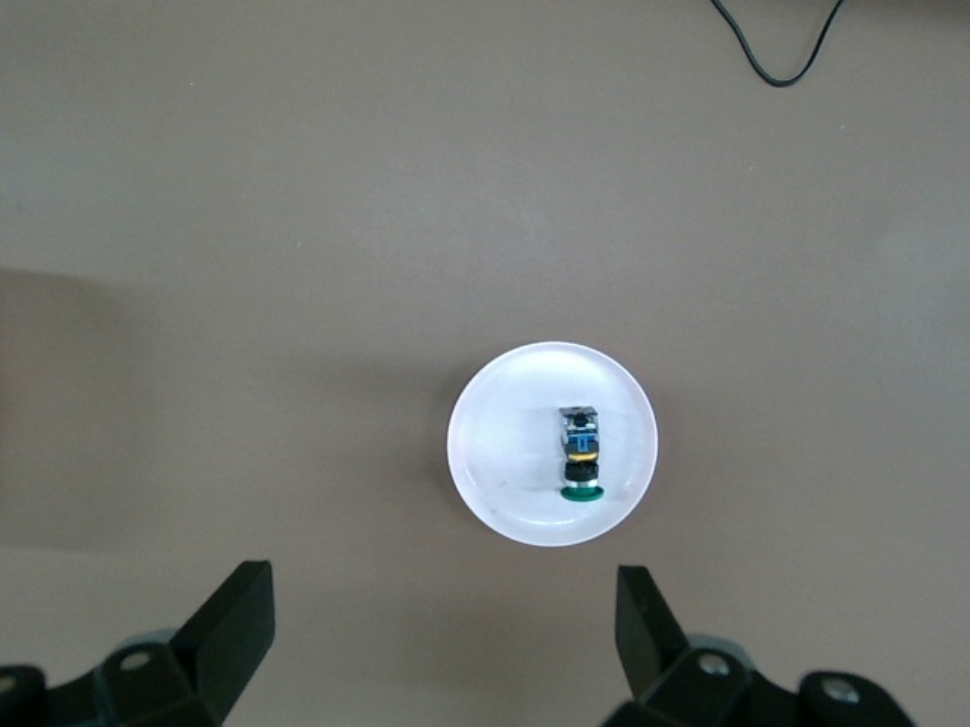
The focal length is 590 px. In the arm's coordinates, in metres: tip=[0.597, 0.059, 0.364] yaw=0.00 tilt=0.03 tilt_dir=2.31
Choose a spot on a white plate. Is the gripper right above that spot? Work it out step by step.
White plate: pixel (506, 461)
Where the gripper would land: (480, 395)
Gap right in the image ≈ 0.023 m
Gap up in the image ≈ -0.061 m
Image right, in the arm's axes = (cos(yaw), sin(yaw)) = (cos(0.00), sin(0.00)) = (1.000, 0.000)
Image up, in the arm's axes = (-sin(yaw), cos(yaw)) = (0.000, 1.000)
Move = gap right · image right + gap up · image up = 0.023 · (1.000, 0.000) + (-0.061) · (0.000, 1.000) = (0.023, -0.061) m
Target = tip + move = (0.597, 0.059) + (0.023, -0.061) = (0.620, -0.002) m
Distance to move = √(0.023² + (-0.061)²) = 0.065 m
Lined up (within 0.02 m)? 0.065 ≥ 0.02, so no
